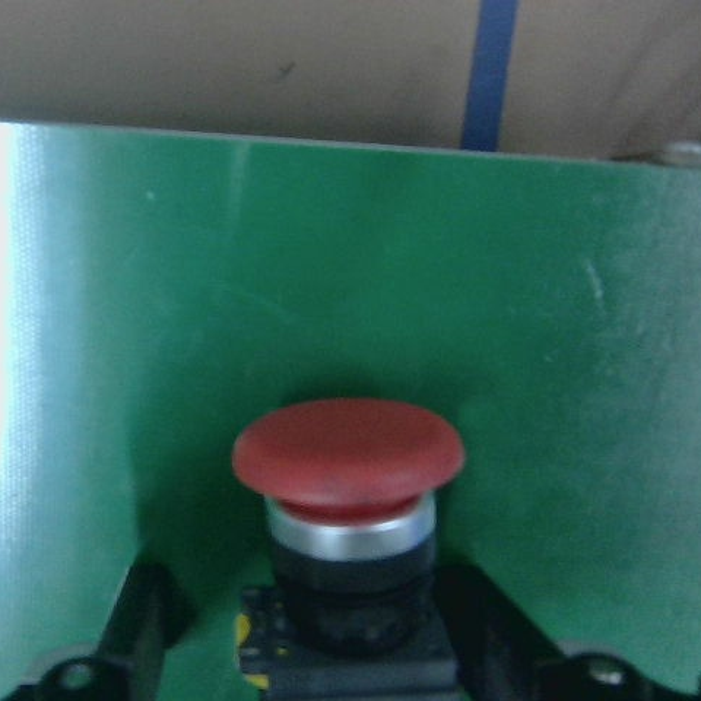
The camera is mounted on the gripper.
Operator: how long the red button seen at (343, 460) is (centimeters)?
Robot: It measures roughly 3.8 cm.
